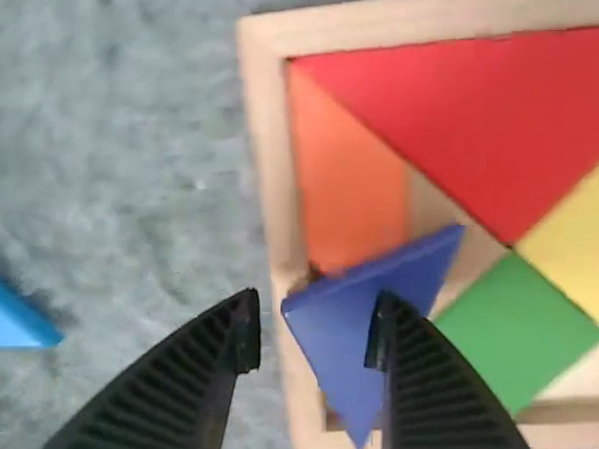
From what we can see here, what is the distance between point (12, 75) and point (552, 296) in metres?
0.149

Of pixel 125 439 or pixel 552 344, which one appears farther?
pixel 552 344

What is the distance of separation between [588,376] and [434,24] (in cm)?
10.5

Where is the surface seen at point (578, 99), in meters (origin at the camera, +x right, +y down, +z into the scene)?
(0.063, -0.028, 0.117)

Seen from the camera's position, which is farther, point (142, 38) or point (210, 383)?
point (142, 38)

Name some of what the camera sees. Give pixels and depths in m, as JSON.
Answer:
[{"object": "dark blue triangle", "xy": [365, 307], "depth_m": 0.126}, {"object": "square wooden tray", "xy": [264, 169], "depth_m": 0.129}, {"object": "green square", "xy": [515, 322], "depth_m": 0.134}, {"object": "red triangle", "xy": [498, 99], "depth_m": 0.118}]

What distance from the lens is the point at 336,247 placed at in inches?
5.21

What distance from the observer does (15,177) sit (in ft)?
0.469

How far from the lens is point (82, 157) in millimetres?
140

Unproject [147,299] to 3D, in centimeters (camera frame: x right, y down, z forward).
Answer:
(-4.4, 2.2, 15.1)

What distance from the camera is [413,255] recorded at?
0.125 m

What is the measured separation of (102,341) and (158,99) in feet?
0.243

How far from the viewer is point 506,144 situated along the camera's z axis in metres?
0.121

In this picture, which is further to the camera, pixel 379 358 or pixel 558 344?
pixel 558 344

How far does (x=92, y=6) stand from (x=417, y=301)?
10.8 centimetres

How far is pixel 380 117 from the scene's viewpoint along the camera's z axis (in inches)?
4.77

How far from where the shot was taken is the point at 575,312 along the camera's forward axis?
13.2 cm

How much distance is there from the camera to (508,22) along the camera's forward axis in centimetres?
11.3
